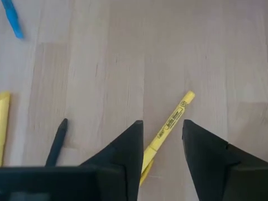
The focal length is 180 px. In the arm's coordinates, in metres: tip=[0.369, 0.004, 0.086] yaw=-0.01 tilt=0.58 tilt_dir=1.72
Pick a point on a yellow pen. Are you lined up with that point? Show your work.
Yellow pen: pixel (170, 125)
Going straight down, the gripper lands at: (166, 135)
Error right in the picture ~ 0.005 m
Error up in the picture ~ 0.010 m
Picture right, in the arm's axes = (cos(yaw), sin(yaw)) = (cos(-0.01), sin(-0.01)) = (1.000, -0.010)
Picture up, in the arm's axes = (-sin(yaw), cos(yaw)) = (0.010, 1.000)
Move = error right * picture right + error up * picture up = 0.005 * (1.000, -0.010) + 0.010 * (0.010, 1.000) = (0.005, 0.010) m
Goal = tip + move = (0.369, 0.004) + (0.005, 0.010) = (0.374, 0.014) m
Length of the move = sqrt(0.005**2 + 0.010**2) = 0.011 m
Lined up (within 0.02 m)? 0.011 < 0.02, so yes
